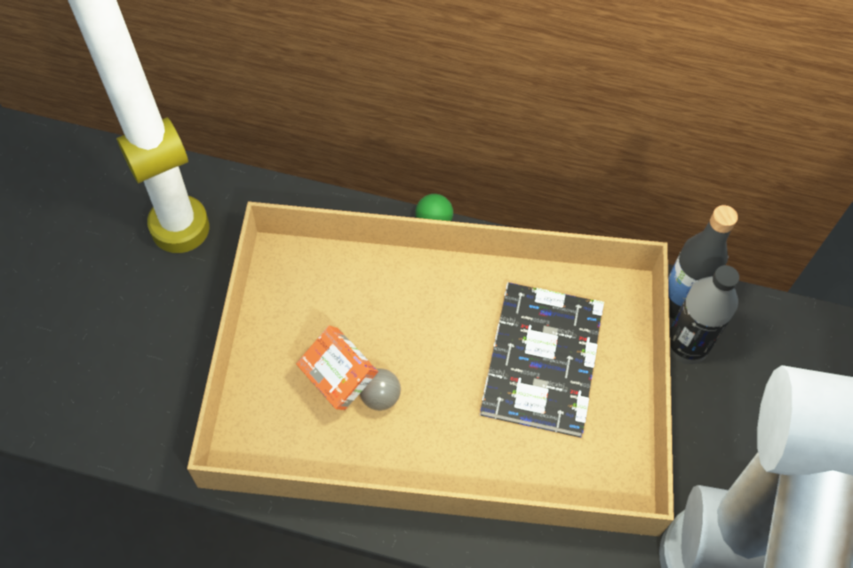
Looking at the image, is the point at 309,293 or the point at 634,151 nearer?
the point at 309,293

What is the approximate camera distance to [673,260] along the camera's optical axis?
210.1 centimetres

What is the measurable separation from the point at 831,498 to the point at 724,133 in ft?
3.19

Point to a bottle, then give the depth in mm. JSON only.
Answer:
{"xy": [704, 316], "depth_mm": 1278}

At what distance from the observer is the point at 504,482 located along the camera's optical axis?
1.30 m

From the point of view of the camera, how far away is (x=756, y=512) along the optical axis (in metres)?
1.02

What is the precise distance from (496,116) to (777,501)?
1.07 metres

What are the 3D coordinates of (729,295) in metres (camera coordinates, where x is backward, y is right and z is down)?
(-1.258, 0.385, 0.015)

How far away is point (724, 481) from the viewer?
4.307ft

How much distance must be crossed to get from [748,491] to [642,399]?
34.7cm

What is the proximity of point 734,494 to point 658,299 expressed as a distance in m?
0.39

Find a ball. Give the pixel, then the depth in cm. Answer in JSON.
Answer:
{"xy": [434, 209], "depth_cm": 144.7}

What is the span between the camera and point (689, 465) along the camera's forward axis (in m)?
1.32

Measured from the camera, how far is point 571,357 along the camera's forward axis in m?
1.37

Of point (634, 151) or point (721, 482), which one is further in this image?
point (634, 151)

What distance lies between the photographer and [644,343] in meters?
1.41

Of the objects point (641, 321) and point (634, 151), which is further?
point (634, 151)

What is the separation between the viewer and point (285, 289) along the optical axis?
143.3 cm

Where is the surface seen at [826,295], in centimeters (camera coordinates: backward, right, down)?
(-242.5, 98.0, 2.7)
